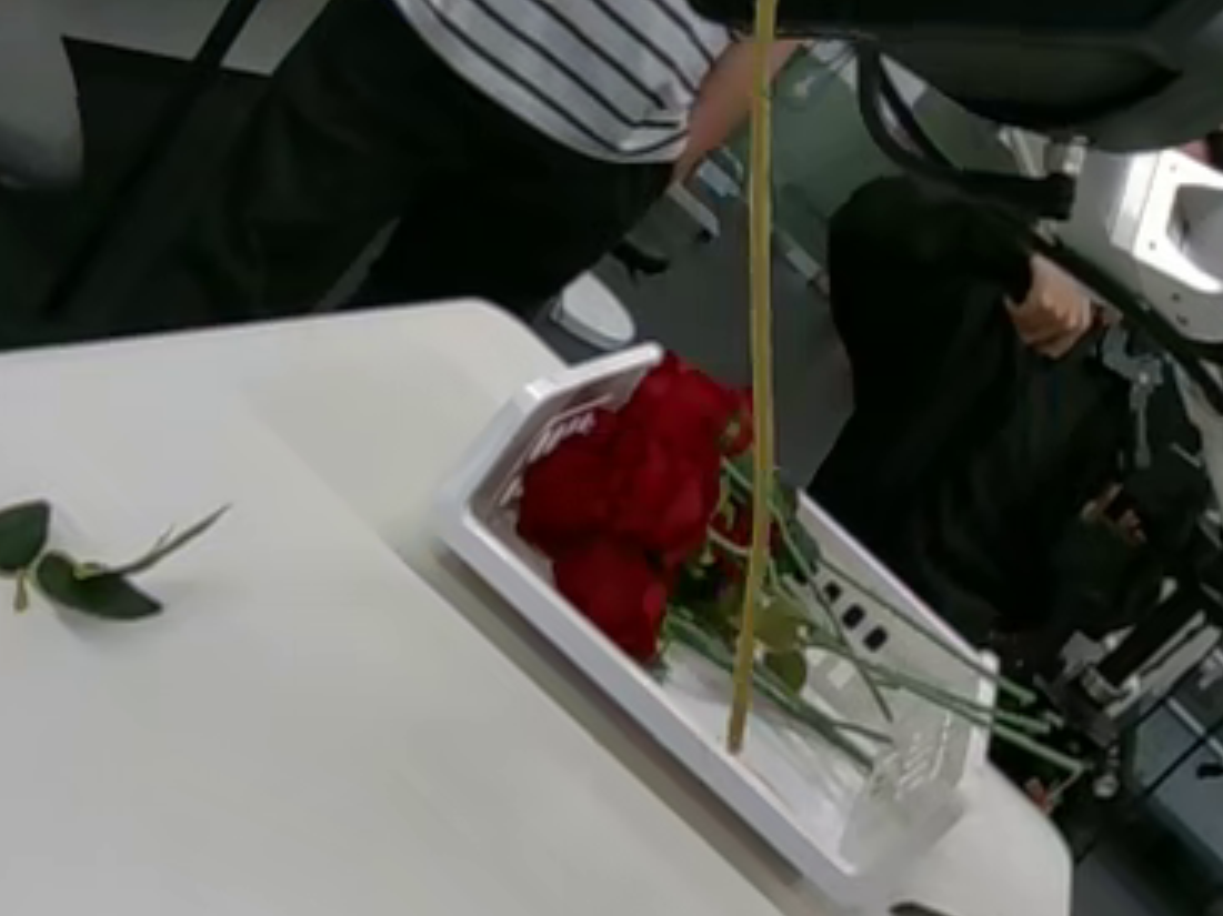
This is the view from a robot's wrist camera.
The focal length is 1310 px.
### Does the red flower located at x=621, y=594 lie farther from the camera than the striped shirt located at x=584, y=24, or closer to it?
closer

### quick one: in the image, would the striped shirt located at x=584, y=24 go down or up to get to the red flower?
down

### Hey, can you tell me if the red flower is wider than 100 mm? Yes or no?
no

